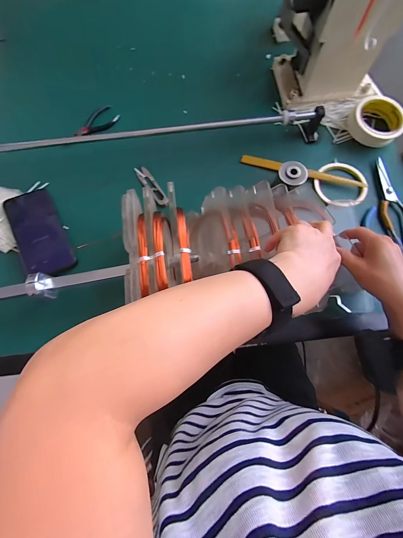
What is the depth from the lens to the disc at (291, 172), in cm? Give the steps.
Opposite edges: (277, 173), (308, 173)
True size parallel to the image plane ≈ 5.0 cm
Size in the image = 308 - 277 = 31 px
Focal length ≈ 240 px
Depth = focal length · true size / size in the image = 240 · 5.0 / 31 = 38.7 cm
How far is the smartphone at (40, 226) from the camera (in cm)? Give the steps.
Opposite edges: (25, 193), (55, 276)
True size parallel to the image plane ≈ 15.1 cm
Size in the image = √((55 - 25)² + (276 - 193)²) = 88 px
Depth = focal length · true size / size in the image = 240 · 15.1 / 88 = 41.2 cm
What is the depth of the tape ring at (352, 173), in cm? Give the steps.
Opposite edges: (313, 185), (368, 185)
True size parallel to the image plane ≈ 9.7 cm
Size in the image = 368 - 313 = 55 px
Depth = focal length · true size / size in the image = 240 · 9.7 / 55 = 42.3 cm
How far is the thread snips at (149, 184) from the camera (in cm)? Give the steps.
Opposite edges: (136, 167), (163, 207)
True size parallel to the image plane ≈ 9.0 cm
Size in the image = √((163 - 136)² + (207 - 167)²) = 48 px
Depth = focal length · true size / size in the image = 240 · 9.0 / 48 = 45.0 cm
